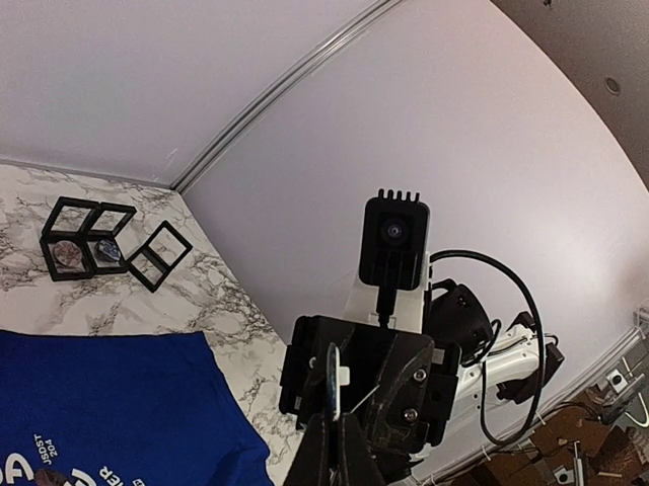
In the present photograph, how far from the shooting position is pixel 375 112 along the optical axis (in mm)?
738

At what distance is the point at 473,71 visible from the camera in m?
0.684

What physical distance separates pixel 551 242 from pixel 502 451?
0.521m

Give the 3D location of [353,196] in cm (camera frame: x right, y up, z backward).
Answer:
(4.9, 11.7, -75.5)

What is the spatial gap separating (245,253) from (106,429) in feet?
1.866

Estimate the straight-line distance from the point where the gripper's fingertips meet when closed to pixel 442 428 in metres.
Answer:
0.113

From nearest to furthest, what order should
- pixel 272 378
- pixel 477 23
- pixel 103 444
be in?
pixel 103 444
pixel 272 378
pixel 477 23

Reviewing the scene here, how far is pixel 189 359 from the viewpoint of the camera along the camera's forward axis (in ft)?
1.531

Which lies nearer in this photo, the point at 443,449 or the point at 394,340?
the point at 394,340

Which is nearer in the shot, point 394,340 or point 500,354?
point 394,340

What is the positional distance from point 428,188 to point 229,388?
56.0 centimetres

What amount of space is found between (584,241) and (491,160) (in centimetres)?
29.6

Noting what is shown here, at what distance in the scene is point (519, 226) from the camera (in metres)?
0.679

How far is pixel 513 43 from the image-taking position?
655 mm

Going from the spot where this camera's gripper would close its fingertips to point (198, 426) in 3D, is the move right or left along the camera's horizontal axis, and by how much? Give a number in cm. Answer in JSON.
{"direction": "left", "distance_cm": 17.7}

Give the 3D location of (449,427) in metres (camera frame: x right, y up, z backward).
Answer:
(0.187, -0.282, -0.468)

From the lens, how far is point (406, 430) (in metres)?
0.145

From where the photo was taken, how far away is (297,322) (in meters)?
0.206

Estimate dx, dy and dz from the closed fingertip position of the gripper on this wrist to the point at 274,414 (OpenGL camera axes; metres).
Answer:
(-0.100, -0.235, -0.450)

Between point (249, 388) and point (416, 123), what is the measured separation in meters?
0.643

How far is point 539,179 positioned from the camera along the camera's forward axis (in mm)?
664

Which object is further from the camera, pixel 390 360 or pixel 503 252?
pixel 503 252

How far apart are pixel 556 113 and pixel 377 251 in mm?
755

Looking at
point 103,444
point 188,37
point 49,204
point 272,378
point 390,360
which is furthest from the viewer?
point 272,378

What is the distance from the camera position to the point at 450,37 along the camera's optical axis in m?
0.689

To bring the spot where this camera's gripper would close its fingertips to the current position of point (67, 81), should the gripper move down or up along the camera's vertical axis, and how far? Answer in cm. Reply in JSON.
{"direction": "up", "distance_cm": 30.4}

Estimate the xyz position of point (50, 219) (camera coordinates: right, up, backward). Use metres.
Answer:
(-0.365, 0.039, -0.340)
